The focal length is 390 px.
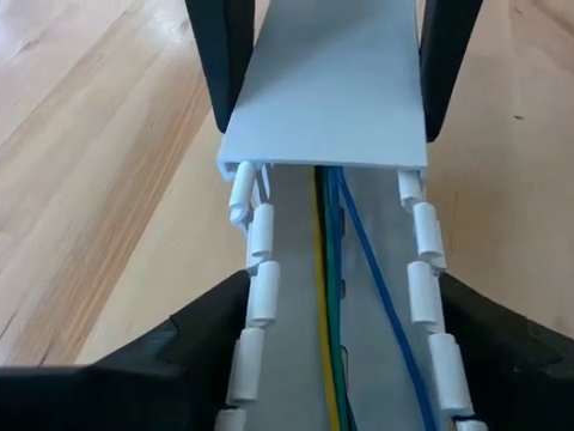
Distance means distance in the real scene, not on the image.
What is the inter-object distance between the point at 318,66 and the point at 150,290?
0.322 feet

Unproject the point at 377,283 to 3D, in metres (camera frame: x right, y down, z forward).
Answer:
(0.031, 0.023, 0.133)

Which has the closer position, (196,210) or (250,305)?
(250,305)

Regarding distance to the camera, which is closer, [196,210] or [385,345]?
[385,345]

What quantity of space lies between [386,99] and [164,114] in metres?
0.124

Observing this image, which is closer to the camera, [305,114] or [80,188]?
[305,114]

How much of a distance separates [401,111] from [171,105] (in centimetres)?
13.0

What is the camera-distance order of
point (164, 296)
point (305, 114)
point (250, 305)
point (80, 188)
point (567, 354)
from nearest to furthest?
point (567, 354) < point (250, 305) < point (305, 114) < point (164, 296) < point (80, 188)

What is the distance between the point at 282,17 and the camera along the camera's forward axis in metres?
0.142

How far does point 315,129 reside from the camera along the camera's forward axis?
110 mm

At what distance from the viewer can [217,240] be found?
0.151 m

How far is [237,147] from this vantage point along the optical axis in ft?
0.359

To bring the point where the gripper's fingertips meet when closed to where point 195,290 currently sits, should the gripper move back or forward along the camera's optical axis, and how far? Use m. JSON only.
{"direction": "forward", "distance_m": 0.031}

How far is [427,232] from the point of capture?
0.293 ft

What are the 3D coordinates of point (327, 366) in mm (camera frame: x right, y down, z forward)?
(12, 47, 120)

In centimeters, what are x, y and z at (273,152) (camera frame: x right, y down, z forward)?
(-0.4, -1.7, 10.8)

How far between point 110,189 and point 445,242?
140mm

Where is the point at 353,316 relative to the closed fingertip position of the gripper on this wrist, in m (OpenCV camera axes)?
(0.008, 0.014, 0.020)

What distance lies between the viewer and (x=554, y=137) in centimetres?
16.0

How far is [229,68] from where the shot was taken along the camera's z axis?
4.53 inches

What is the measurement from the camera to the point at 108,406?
1.55 inches

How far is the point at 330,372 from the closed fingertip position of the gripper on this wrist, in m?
0.030

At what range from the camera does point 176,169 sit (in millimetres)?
174

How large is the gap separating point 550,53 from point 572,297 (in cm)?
13.3

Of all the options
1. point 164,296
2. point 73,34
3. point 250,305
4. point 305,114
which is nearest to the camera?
point 250,305

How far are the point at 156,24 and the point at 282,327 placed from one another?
0.212 m

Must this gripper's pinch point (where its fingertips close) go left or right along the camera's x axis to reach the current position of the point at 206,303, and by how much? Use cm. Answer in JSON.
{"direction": "left", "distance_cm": 3.1}
